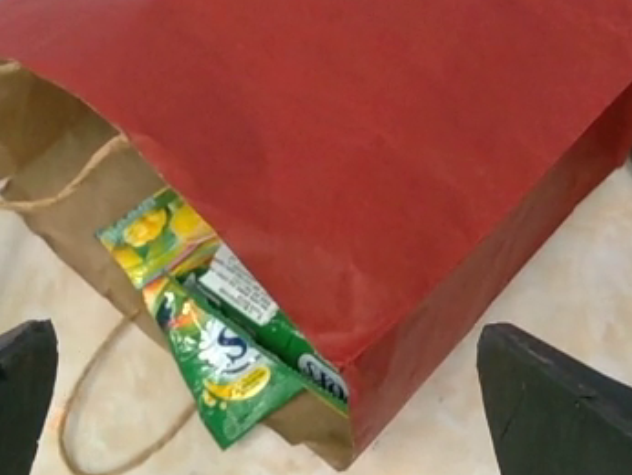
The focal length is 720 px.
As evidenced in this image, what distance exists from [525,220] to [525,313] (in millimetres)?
109

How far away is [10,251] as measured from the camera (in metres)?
0.484

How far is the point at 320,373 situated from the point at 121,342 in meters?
0.148

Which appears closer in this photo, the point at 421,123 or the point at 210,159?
the point at 210,159

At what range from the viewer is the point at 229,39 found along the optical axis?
0.315m

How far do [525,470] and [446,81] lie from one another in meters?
0.225

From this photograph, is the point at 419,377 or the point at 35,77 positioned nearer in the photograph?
the point at 419,377

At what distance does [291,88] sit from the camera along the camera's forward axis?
0.304 meters

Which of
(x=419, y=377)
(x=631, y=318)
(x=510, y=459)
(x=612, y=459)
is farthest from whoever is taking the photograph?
(x=631, y=318)

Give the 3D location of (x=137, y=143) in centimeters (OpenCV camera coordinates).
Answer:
(-6.6, -3.5, 26.3)

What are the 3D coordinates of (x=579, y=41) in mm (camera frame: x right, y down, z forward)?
(126, -94, 347)

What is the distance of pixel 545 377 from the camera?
0.118 m

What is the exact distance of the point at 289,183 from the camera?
278 mm

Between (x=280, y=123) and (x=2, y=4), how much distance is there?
0.604 feet

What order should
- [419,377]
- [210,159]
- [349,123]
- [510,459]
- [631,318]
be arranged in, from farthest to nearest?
[631,318], [419,377], [349,123], [210,159], [510,459]

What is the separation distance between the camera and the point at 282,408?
40.1cm

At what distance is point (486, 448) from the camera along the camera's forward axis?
39.1 centimetres

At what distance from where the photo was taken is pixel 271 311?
14.54 inches

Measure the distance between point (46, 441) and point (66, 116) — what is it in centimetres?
21.1

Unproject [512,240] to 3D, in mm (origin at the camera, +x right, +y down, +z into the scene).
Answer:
(91, 1, 336)

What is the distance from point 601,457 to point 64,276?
16.75 inches

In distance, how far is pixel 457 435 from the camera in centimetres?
39.6

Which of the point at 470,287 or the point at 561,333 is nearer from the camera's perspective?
the point at 470,287
